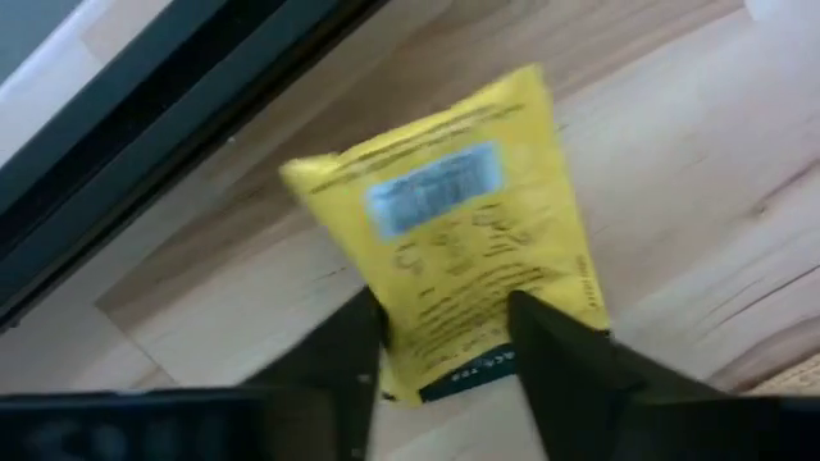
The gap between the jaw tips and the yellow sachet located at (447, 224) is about 3 centimetres.
